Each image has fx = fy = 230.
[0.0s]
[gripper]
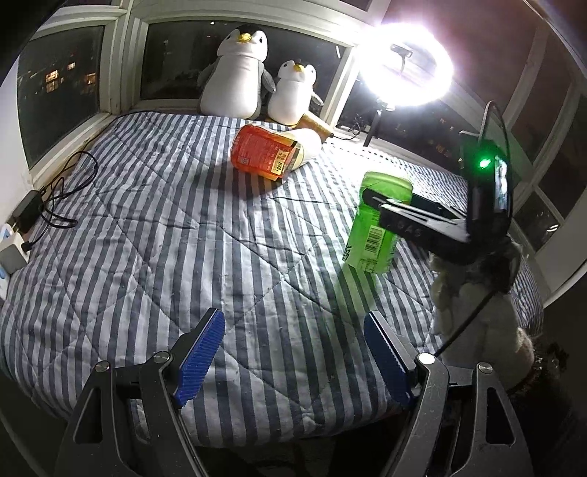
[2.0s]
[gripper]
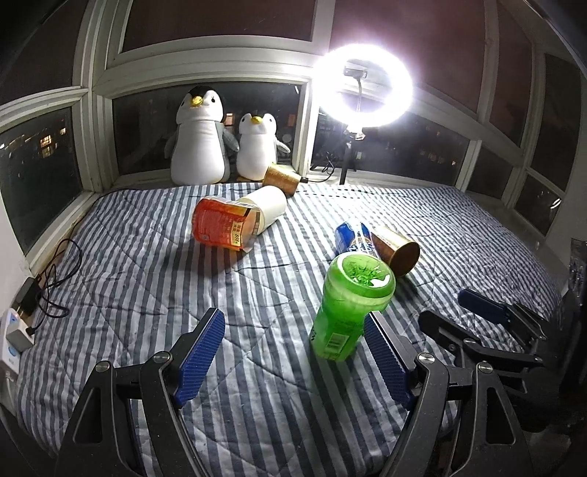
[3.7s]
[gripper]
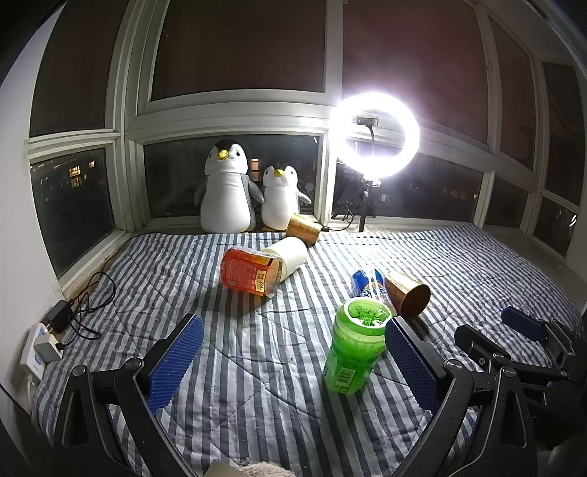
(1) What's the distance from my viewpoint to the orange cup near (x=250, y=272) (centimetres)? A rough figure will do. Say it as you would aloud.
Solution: thirty-nine centimetres
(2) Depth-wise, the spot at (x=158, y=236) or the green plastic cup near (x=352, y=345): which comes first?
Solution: the green plastic cup near (x=352, y=345)
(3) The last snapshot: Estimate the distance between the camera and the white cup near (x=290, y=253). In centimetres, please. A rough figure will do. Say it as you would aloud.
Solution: forty-six centimetres
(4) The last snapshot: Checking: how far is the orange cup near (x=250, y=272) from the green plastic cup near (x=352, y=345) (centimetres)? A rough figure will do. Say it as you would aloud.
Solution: twenty-three centimetres
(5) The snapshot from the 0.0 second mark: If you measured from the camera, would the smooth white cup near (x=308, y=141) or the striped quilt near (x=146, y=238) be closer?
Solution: the striped quilt
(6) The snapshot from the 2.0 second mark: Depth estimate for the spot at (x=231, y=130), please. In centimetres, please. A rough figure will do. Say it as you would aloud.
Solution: fifty-nine centimetres
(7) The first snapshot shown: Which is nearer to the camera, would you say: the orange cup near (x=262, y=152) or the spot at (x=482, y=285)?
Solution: the spot at (x=482, y=285)
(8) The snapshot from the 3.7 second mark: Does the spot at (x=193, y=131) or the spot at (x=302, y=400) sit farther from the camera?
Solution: the spot at (x=193, y=131)
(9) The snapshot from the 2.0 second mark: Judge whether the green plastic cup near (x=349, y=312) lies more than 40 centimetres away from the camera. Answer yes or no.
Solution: no
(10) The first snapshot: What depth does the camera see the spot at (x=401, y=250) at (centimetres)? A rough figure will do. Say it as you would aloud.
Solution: thirty-six centimetres
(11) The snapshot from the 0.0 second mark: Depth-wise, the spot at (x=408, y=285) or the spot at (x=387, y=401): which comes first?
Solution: the spot at (x=387, y=401)
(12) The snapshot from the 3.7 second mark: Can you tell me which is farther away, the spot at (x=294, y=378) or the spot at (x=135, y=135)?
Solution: the spot at (x=135, y=135)
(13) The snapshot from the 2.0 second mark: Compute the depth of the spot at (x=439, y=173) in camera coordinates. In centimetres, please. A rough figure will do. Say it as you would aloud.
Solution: ninety-one centimetres
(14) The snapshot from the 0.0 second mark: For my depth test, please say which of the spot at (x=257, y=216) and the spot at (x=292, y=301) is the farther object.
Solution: the spot at (x=257, y=216)
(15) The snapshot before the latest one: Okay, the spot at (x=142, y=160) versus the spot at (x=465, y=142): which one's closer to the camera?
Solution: the spot at (x=142, y=160)
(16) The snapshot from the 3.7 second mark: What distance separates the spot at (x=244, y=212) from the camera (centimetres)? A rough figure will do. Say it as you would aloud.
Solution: sixty-six centimetres
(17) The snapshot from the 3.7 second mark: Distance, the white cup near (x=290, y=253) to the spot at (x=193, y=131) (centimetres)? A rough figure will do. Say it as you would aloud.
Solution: fifty-two centimetres
